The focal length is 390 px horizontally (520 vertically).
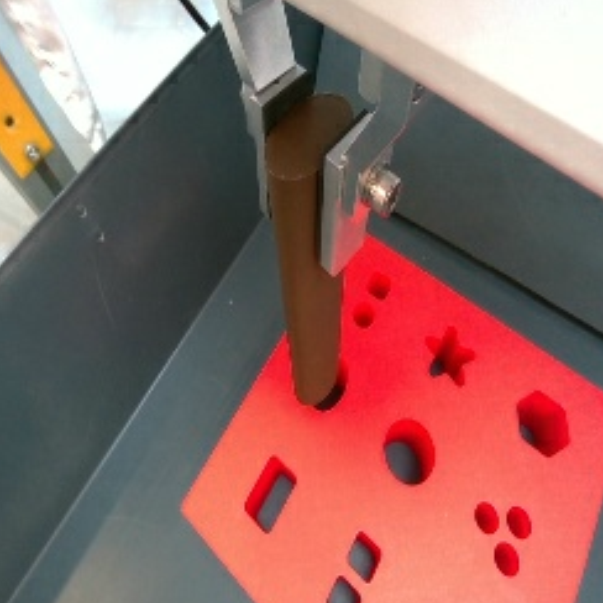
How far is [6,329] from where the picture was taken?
0.257m

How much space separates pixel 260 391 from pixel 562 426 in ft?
0.730

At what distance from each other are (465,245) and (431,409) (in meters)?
0.156

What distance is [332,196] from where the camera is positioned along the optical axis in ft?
0.388

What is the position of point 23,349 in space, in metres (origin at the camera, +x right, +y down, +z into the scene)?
(-0.200, 0.026, 0.269)

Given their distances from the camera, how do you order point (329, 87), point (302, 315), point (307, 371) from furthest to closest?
point (329, 87)
point (307, 371)
point (302, 315)

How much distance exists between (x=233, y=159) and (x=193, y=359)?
15.3 centimetres

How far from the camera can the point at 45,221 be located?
263 mm

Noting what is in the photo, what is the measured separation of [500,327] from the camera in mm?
309

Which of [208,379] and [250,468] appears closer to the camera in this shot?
[250,468]

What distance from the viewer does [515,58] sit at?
64 mm

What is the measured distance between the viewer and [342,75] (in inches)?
16.24

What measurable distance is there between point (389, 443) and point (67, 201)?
0.284 m

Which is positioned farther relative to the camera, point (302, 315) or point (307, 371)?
point (307, 371)

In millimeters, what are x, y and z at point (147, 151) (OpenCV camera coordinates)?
(-125, -91, 307)

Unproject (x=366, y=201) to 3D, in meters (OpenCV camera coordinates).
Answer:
(0.020, -0.023, 0.119)

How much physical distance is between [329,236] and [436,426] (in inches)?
7.79

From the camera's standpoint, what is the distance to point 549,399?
28.6 centimetres

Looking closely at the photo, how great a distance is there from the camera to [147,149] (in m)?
0.306

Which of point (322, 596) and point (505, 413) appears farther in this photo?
point (505, 413)

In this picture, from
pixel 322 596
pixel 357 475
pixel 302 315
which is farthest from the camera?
pixel 357 475

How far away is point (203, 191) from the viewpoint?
362 mm

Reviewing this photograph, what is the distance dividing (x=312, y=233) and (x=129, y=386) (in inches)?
10.92
